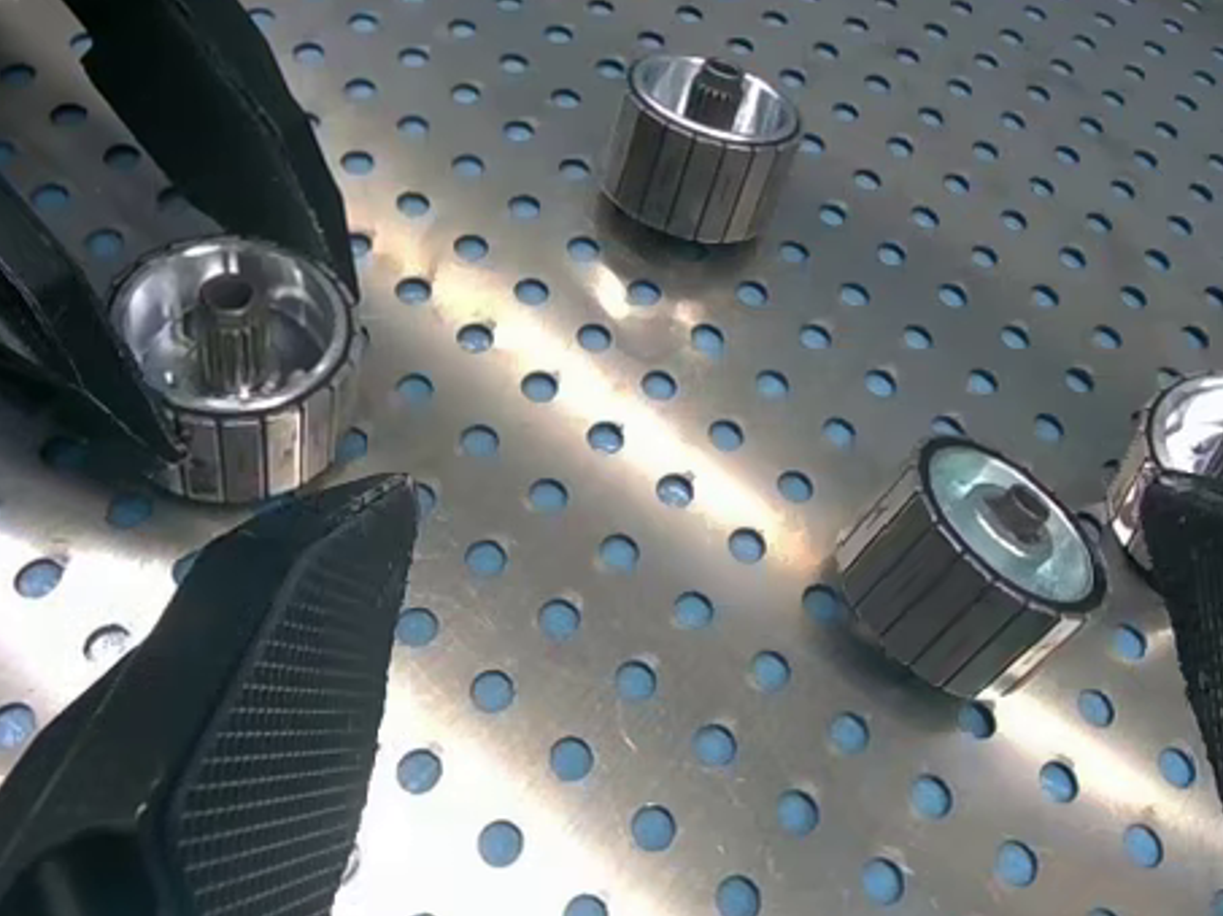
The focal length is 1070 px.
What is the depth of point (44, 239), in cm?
13.5
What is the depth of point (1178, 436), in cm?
19.7
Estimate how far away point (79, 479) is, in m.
0.17
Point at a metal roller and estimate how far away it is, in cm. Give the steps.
Pixel: (703, 144)
Edges: (677, 237), (726, 63)
Span in the image = sqrt((726 - 677)^2 + (237 - 63)^2) = 181 px
Actual span ≈ 3.7 cm
Depth = focal length * actual span / span in the image = 1070 * 3.7 / 181 = 21.9 cm
